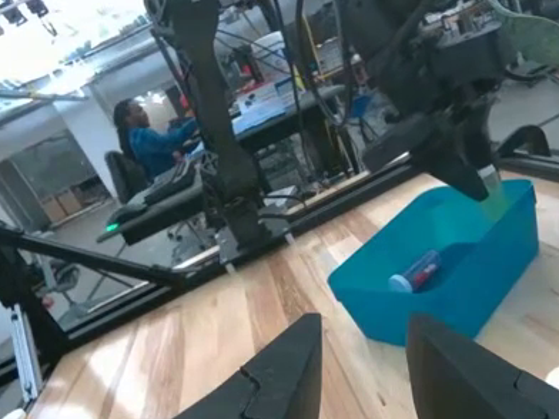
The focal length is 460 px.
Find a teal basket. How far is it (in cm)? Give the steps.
Position in the image: (488, 250)
Edges: (368, 336), (532, 188)
Apparent size = sqrt((532 - 368)^2 + (336 - 188)^2) = 221 px
Physical size ≈ 19.1 cm
Distance = focal length * physical size / apparent size = 460 * 19.1 / 221 = 39.8 cm
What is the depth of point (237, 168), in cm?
70.3
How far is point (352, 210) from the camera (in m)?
0.774
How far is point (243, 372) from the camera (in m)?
0.075
